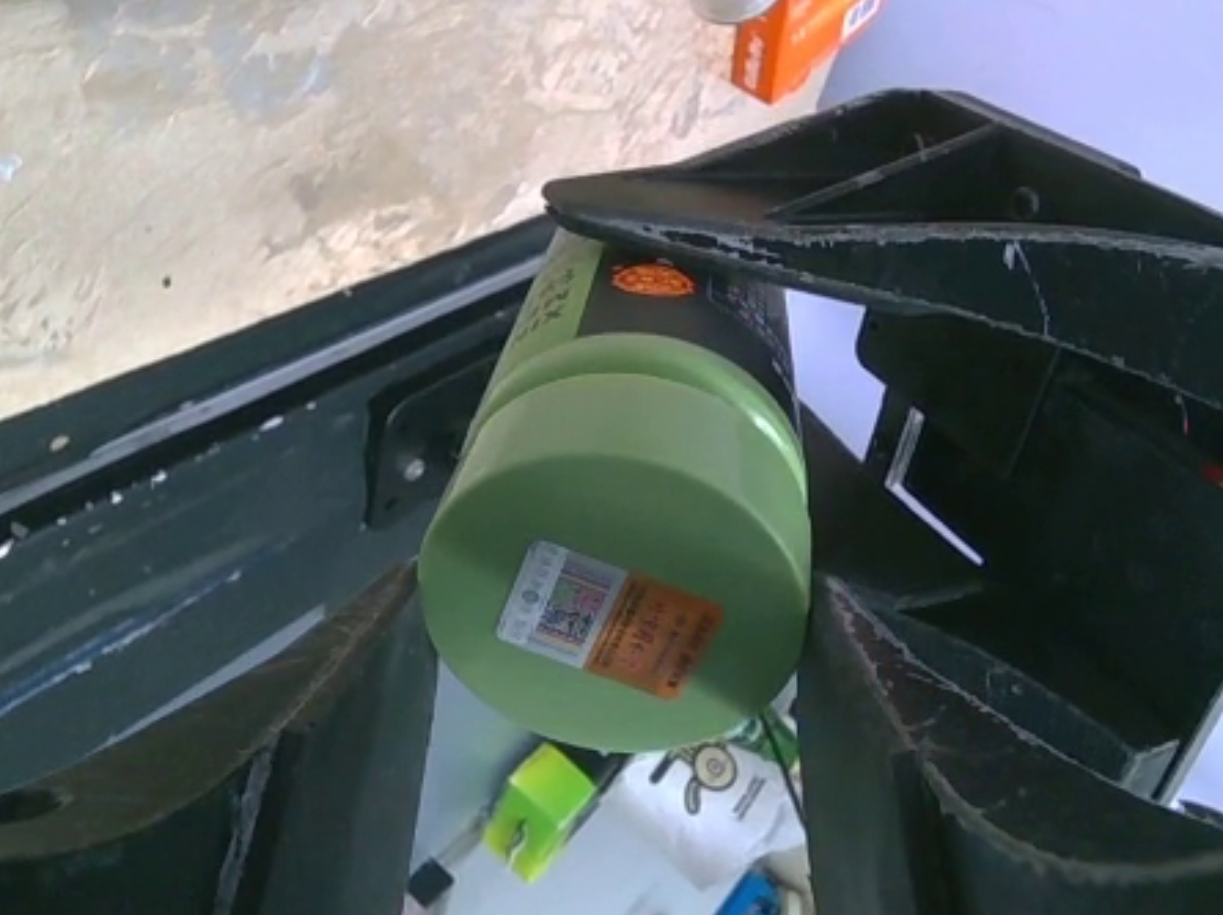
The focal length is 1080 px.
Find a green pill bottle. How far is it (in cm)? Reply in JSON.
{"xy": [616, 542], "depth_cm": 12.6}
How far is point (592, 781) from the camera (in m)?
0.81
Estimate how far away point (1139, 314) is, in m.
0.15
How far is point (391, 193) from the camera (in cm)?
34.7
